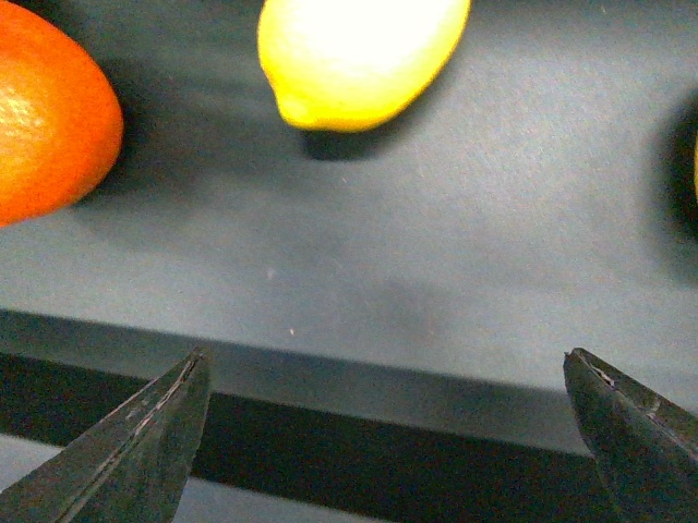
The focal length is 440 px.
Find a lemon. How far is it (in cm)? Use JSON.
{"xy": [361, 55], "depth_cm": 14.2}
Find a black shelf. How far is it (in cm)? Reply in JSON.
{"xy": [458, 262], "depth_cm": 19.6}
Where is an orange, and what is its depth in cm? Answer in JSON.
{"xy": [48, 109], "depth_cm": 15.8}
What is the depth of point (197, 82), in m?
0.21
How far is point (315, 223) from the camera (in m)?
0.21
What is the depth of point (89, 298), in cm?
23.4
